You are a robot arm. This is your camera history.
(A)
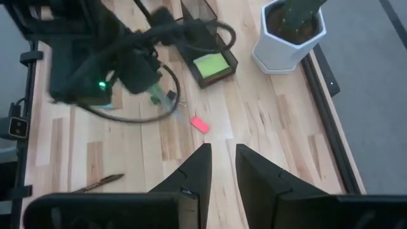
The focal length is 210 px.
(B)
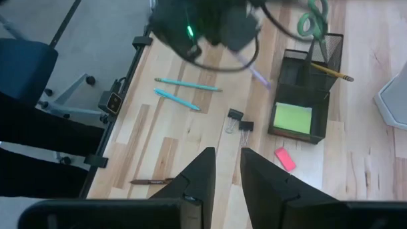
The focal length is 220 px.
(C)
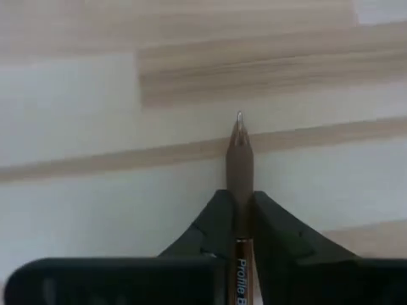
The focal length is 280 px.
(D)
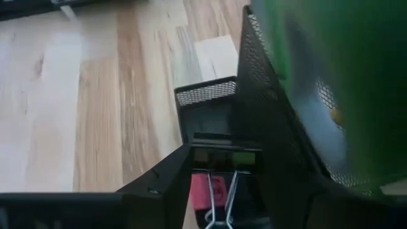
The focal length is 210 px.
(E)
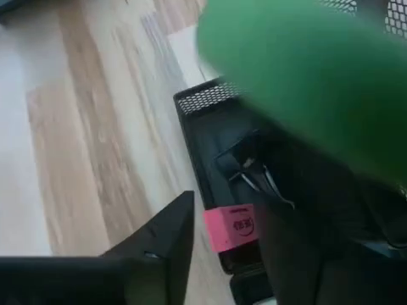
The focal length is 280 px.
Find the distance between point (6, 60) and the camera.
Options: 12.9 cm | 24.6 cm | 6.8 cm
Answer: 24.6 cm
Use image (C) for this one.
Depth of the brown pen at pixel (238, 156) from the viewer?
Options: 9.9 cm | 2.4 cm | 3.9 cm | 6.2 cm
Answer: 9.9 cm
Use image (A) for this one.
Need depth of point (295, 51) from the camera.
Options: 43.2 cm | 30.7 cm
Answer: 43.2 cm
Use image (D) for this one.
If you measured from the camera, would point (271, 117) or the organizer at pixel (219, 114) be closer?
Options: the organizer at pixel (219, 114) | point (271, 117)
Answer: point (271, 117)
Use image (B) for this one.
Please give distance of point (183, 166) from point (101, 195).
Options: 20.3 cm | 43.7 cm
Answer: 20.3 cm
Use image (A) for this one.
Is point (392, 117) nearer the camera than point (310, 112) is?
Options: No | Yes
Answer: No
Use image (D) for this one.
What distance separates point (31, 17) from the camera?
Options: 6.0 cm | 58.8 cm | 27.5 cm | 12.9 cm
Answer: 27.5 cm
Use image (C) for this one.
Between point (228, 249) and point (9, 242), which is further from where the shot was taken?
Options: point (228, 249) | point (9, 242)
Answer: point (9, 242)
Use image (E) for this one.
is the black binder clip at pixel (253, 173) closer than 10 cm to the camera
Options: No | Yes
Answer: No
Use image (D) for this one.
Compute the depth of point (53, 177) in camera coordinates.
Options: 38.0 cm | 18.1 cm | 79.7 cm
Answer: 18.1 cm
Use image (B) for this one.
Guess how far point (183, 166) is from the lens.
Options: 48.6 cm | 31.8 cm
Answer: 48.6 cm
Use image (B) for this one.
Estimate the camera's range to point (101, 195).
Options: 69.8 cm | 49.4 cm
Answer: 49.4 cm
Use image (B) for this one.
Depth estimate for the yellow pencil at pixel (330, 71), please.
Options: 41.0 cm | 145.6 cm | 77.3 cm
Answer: 41.0 cm
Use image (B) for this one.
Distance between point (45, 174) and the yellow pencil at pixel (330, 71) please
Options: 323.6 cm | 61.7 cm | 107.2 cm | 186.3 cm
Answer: 107.2 cm
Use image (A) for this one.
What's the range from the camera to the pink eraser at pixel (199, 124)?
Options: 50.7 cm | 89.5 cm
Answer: 50.7 cm
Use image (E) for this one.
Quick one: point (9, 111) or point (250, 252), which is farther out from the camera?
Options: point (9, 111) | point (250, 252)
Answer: point (9, 111)
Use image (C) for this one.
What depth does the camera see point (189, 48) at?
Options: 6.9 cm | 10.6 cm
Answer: 10.6 cm
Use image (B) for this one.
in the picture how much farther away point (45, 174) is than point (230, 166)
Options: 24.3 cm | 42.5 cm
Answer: 42.5 cm
